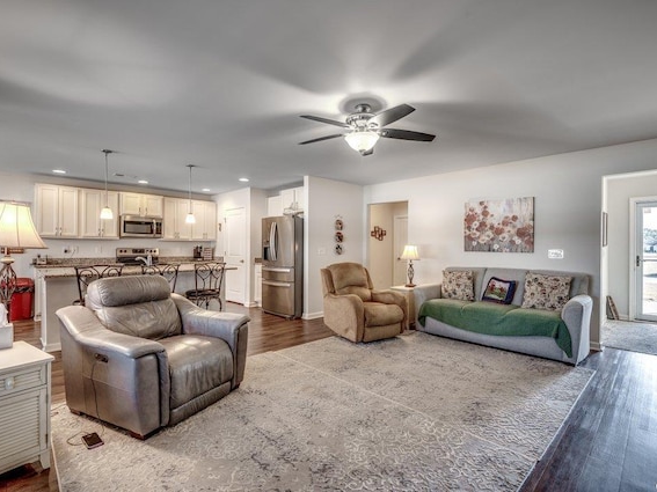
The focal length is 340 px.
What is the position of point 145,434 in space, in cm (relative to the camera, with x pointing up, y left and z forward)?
(-124, 121, 223)

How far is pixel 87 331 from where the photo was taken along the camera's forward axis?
2455 millimetres

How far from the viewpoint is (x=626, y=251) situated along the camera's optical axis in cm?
575

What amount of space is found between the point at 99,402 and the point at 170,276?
2.64 meters

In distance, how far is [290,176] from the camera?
20.0ft

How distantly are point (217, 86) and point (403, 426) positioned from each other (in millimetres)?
2918

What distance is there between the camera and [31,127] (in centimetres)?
361

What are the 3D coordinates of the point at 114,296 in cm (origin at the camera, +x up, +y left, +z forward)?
(-43, 179, 283)

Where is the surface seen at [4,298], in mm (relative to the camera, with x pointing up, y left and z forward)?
(-355, 2211, 2311)

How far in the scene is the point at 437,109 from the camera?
3.04 meters

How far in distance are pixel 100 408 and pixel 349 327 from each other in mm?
2757

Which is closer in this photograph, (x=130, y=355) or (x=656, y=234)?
(x=130, y=355)

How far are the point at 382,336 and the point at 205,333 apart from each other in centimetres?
236

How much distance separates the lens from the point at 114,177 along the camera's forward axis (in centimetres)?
629

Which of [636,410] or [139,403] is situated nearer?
[139,403]

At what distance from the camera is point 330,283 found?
483 centimetres

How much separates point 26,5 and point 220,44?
3.14 feet

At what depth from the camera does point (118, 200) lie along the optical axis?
6.67m

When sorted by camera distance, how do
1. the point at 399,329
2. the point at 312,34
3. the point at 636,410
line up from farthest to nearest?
the point at 399,329 → the point at 636,410 → the point at 312,34

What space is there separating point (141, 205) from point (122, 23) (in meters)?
5.74

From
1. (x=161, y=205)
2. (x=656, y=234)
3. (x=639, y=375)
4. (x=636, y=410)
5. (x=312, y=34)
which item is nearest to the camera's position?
(x=312, y=34)

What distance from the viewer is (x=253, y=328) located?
523 centimetres

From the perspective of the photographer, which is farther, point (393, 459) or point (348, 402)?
point (348, 402)
